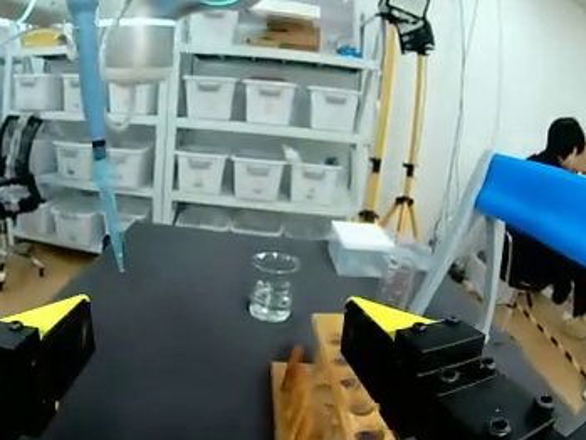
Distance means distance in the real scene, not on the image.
how far pixel (465,7) from pixel (383,242)
A rough figure will do. -> About 2.6 meters
Distance between pixel (69,168) and pixel (509,86) please
A rough figure will do. -> About 3.4 meters
Pixel (390,2) or pixel (465,7), farther from camera? -> Pixel (465,7)
camera to pixel (383,242) distance pls
A rough figure will do. -> About 0.7 meters
Quick one: depth of pixel (115,353)? A rough figure will do. -> About 0.4 meters
Would you say pixel (168,291) sits under 0.2 meters away from the camera? -> No
How much deeper does pixel (509,86) sit in the image than pixel (69,168)? A rough figure will do. -> About 0.6 meters
